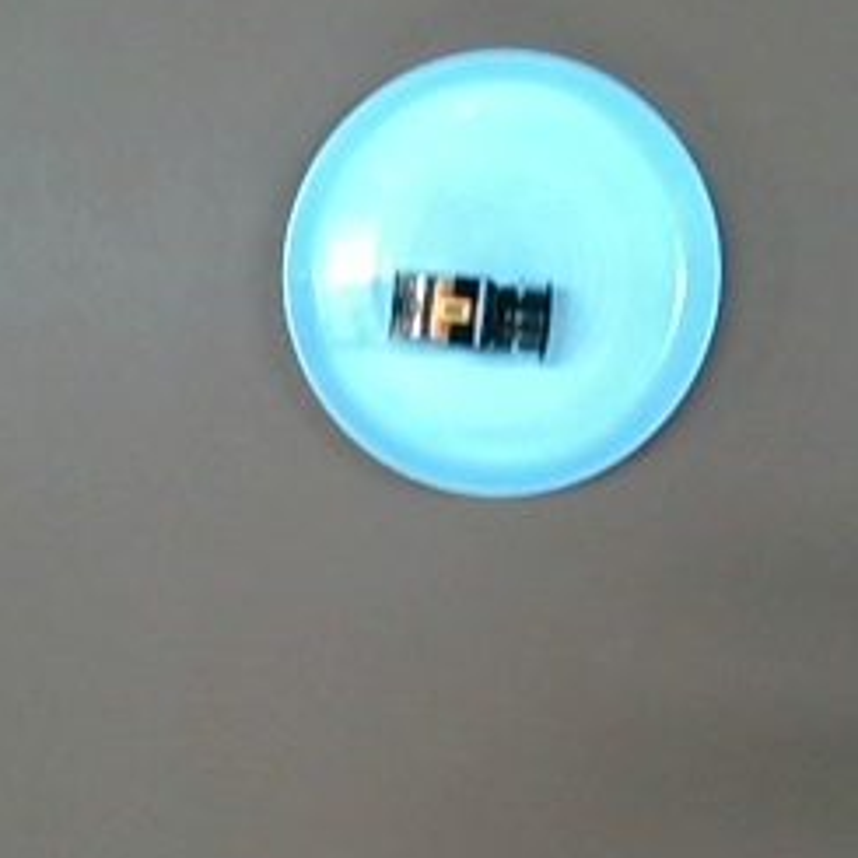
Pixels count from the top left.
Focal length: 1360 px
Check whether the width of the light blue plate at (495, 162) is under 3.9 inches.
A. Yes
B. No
B
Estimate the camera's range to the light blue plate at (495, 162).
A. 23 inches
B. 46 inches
A
